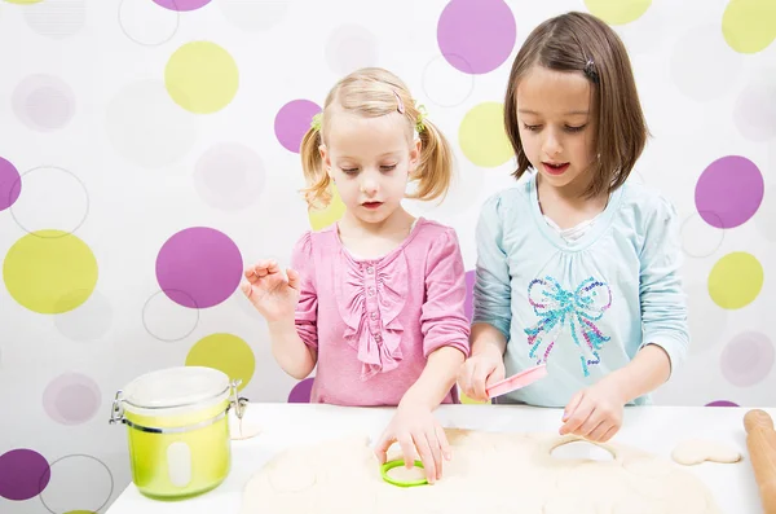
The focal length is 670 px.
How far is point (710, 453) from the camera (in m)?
0.748
